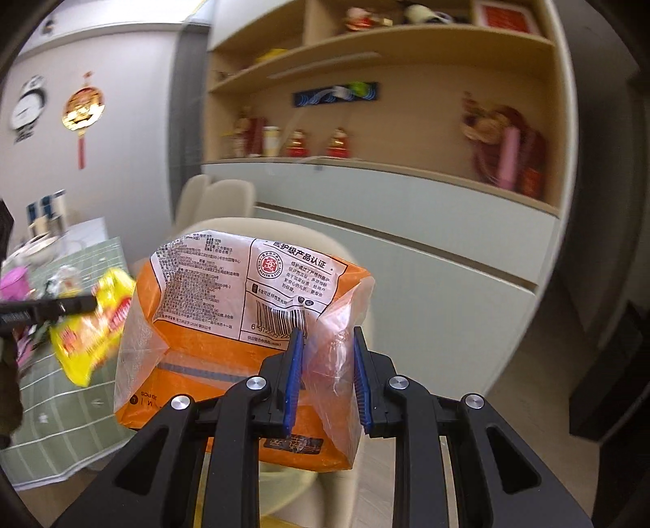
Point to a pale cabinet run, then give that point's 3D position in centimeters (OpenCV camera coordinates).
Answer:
(406,227), at (22.6, -12.9, 67.2)

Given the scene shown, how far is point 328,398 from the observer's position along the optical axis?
10.0 centimetres

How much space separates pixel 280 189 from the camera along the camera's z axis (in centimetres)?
93.8

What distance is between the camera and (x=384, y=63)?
28.36 inches

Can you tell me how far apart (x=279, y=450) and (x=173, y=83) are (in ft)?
8.049

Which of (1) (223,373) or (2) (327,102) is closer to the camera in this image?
(1) (223,373)

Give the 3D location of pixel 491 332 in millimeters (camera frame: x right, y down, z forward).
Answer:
(468, 167, 586)

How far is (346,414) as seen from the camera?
0.314 ft

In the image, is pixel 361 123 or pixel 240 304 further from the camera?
pixel 361 123

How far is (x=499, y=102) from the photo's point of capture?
552 millimetres

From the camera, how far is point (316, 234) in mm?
349

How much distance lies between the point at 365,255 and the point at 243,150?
3.372ft

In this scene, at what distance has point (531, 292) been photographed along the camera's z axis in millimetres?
484

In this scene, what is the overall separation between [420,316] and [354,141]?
75.9 centimetres

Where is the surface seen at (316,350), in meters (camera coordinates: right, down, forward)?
(-0.004, 0.035, 0.111)

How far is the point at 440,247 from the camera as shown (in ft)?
2.057

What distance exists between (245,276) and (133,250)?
2.417 m

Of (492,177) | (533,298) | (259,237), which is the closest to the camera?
(259,237)
